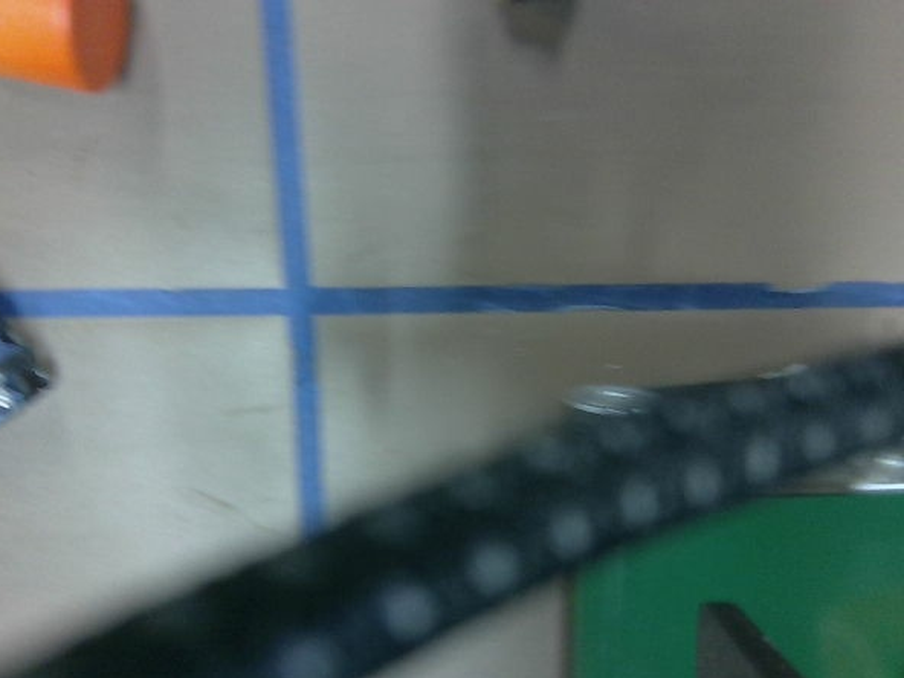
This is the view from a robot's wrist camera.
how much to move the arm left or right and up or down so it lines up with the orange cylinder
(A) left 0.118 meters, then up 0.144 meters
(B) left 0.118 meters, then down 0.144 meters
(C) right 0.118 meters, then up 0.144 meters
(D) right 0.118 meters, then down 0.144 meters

(A)

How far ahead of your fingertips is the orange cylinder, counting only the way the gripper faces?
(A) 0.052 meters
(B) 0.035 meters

(A)

